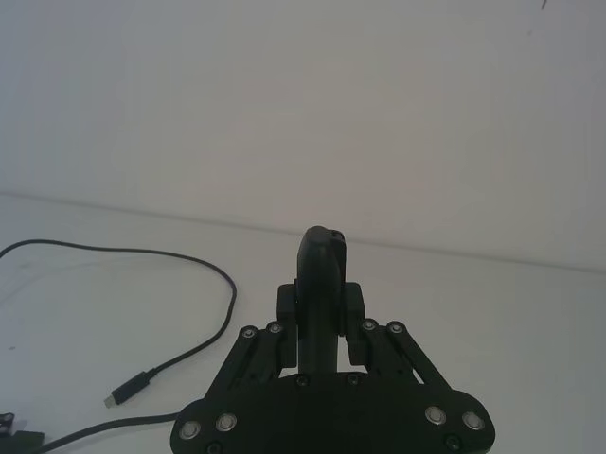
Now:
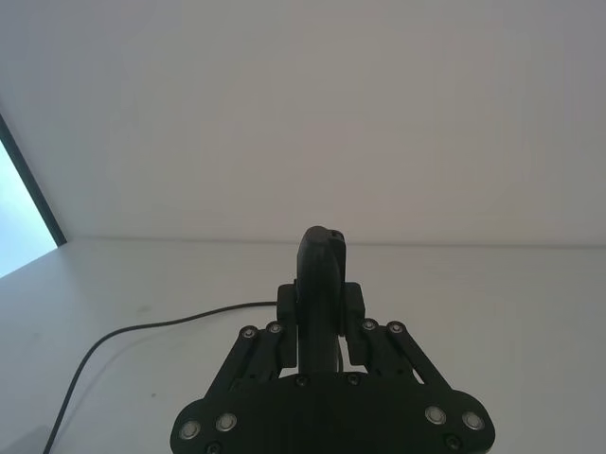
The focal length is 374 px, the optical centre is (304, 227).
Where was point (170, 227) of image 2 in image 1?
[69, 179]
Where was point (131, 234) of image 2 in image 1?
[21, 181]
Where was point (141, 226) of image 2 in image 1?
[35, 174]
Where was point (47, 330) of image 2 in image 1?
out of view
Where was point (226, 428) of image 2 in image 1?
on the gripper
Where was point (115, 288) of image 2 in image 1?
out of view
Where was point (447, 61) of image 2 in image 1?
[360, 54]
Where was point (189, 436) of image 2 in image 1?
on the gripper
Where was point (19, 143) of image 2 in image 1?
out of view
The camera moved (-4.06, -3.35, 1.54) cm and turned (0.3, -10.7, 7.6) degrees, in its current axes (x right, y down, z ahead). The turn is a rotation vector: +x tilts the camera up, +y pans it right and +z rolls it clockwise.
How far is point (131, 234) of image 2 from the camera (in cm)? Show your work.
Match in image 1: (21, 181)
Lens distortion: small
Without the rotation = (21, 181) rotated by (-0.3, 10.7, -7.6) degrees = (115, 217)
Parallax in y = 217 - 234 = -17 px
Pixels from centre = 217 - 227 = -10 px
Depth = (focal length * move down - pixels from centre * move ahead) / parallax = (374 * (-3.35) - (-10) * 1.54) / (-17) = (-1252.9 - (-15.4)) / (-17) = -1237.5 / (-17) = 72.8 cm
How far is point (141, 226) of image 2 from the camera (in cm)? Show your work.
Match in image 1: (35, 174)
Lens distortion: small
Without the rotation = (35, 174) rotated by (-0.3, 10.7, -7.6) degrees = (126, 209)
Parallax in y = 209 - 226 = -17 px
Pixels from centre = 209 - 227 = -18 px
Depth = (focal length * move down - pixels from centre * move ahead) / parallax = (374 * (-3.35) - (-18) * 1.54) / (-17) = (-1252.9 - (-27.72)) / (-17) = -1225.18 / (-17) = 72.1 cm
